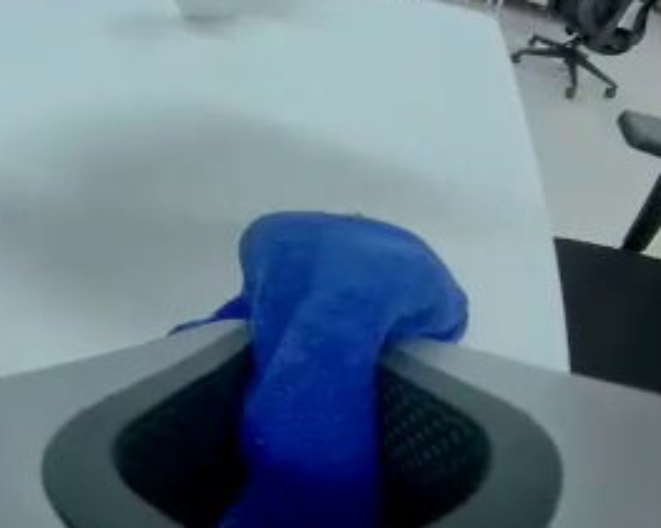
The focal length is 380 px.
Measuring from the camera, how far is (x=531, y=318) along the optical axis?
18.0 centimetres

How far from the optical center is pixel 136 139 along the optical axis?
0.21 metres

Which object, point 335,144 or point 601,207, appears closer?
point 335,144

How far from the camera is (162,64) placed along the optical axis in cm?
25.8

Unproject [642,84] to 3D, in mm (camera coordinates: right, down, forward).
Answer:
(2143, -1036, 1951)

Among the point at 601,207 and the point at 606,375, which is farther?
the point at 601,207

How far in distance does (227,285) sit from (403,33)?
317mm

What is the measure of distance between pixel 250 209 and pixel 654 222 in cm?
68.6

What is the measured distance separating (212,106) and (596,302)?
59.4 cm

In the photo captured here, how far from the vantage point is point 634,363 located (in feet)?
1.59

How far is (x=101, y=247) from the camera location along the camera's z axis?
0.17 meters

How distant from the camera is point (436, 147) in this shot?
0.24 metres

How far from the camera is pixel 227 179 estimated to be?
0.20 meters

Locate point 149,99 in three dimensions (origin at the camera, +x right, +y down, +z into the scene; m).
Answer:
(-0.130, -0.110, 0.232)

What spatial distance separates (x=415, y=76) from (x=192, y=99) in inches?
7.34

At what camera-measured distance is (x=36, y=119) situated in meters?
0.21

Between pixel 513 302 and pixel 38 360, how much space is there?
0.21 metres

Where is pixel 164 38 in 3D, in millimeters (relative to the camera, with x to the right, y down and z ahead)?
(-153, -194, 280)

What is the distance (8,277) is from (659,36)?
15.456 feet

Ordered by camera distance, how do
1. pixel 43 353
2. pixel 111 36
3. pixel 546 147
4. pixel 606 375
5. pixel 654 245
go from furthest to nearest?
pixel 546 147 > pixel 654 245 > pixel 606 375 > pixel 111 36 > pixel 43 353

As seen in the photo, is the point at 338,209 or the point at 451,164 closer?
the point at 338,209

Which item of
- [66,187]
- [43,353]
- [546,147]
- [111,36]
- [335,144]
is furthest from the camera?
[546,147]

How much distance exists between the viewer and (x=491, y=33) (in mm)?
365
